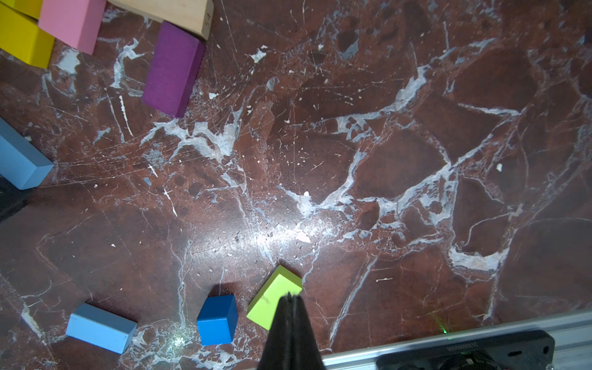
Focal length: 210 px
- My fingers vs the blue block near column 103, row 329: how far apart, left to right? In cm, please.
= 19.9 to the left
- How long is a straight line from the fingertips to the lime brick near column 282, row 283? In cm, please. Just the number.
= 12.1
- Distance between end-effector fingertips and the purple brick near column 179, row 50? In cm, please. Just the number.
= 18.4
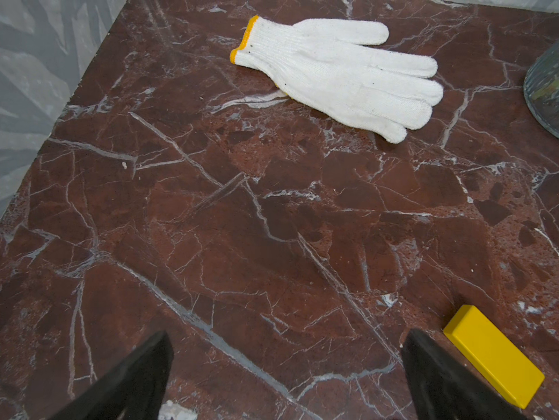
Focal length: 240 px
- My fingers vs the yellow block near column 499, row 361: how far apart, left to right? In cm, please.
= 15.3 to the right
